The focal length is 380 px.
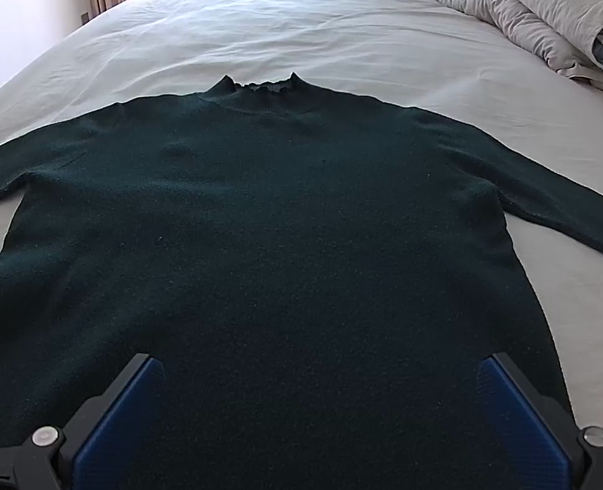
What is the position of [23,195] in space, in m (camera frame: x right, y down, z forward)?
(-0.278, -0.049, 0.303)

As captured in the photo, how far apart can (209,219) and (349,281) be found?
0.388ft

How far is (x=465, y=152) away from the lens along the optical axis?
36.2 centimetres

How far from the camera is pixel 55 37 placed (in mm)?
1586

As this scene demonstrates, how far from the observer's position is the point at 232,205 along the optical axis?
0.990ft

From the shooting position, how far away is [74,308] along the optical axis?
0.758 feet

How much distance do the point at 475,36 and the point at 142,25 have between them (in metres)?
0.83

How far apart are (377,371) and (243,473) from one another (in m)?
0.10

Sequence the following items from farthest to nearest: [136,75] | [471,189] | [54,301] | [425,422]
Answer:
[136,75] > [471,189] > [54,301] > [425,422]

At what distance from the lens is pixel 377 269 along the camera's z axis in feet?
0.85

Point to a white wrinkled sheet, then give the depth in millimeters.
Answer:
(598, 330), 228 millimeters

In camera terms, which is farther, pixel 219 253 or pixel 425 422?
pixel 219 253

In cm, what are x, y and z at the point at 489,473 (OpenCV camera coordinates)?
(10.2, 12.7, 16.3)

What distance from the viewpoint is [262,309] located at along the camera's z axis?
236 millimetres

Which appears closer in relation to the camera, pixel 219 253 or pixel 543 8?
pixel 219 253

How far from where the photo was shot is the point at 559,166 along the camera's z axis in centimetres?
39.2

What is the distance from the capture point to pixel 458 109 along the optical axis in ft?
1.54

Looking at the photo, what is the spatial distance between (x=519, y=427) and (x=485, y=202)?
0.27 metres
